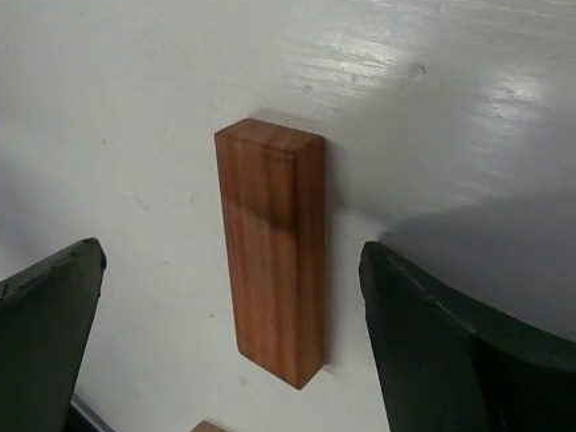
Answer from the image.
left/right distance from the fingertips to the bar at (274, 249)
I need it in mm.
13 right
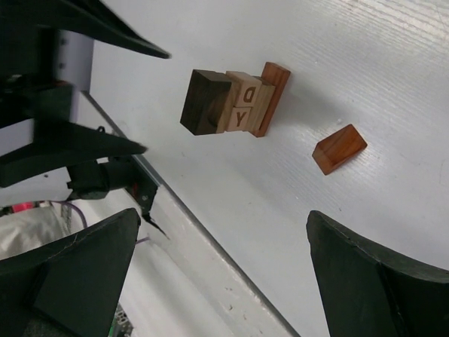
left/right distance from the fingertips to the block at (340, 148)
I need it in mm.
116 right
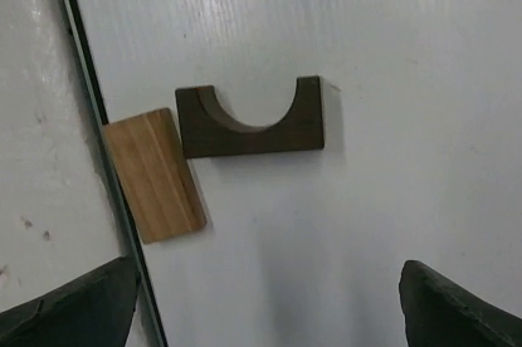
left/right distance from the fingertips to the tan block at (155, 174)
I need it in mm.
55 left
